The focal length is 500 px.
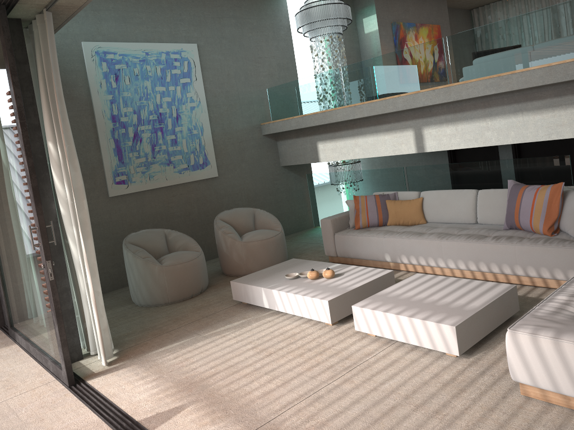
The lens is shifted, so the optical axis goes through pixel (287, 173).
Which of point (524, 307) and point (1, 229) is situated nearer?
point (524, 307)

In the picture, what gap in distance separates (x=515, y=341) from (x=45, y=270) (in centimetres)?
324

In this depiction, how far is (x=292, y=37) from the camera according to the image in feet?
29.7

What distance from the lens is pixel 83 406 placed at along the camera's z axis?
3.48 m

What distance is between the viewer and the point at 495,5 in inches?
495

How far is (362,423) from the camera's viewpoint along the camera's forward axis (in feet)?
9.00

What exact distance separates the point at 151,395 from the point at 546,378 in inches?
98.8

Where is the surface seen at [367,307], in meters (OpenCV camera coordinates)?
(0.62, 1.03, 3.82)

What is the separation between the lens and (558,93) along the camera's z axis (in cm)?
507

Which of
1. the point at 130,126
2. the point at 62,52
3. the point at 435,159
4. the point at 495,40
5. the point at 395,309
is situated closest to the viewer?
the point at 395,309

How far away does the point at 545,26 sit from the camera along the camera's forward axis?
4.98 m

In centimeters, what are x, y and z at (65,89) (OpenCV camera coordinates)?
(-281, -107, 628)

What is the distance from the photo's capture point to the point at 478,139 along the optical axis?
5.79m

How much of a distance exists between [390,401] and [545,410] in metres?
0.82

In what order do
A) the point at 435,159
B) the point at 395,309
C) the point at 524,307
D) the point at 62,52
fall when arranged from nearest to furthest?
1. the point at 395,309
2. the point at 524,307
3. the point at 62,52
4. the point at 435,159

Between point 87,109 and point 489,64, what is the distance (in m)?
4.94

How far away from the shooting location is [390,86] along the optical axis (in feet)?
21.3

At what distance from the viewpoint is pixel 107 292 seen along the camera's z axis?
6499 millimetres

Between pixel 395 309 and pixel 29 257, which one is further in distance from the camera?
pixel 29 257

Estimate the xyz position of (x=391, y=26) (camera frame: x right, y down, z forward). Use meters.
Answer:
(2.10, -2.96, 9.94)

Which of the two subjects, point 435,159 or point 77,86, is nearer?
point 77,86

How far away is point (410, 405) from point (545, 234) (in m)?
2.44

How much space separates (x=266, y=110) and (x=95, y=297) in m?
4.93
